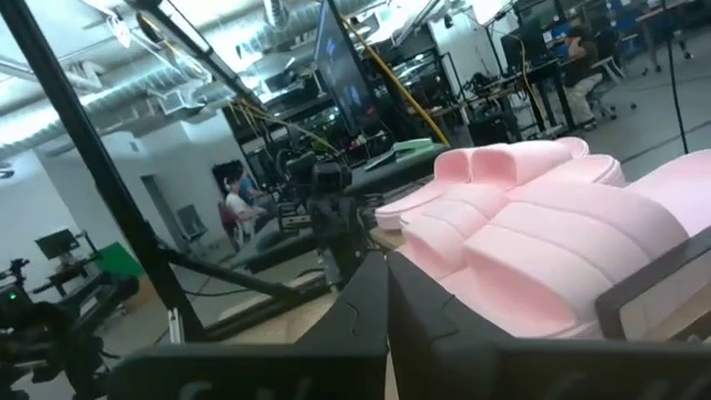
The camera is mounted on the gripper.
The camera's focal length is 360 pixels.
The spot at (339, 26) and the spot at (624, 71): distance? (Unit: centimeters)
roughly 529.2 cm
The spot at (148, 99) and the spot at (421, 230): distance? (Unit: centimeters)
roughly 588.2 cm
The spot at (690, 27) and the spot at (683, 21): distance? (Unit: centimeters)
roughly 11.3 cm
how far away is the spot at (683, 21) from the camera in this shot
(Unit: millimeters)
roughly 4839 mm
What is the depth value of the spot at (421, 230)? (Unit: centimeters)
roughly 29.2 cm
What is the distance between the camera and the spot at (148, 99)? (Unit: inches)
roughly 201.7 in
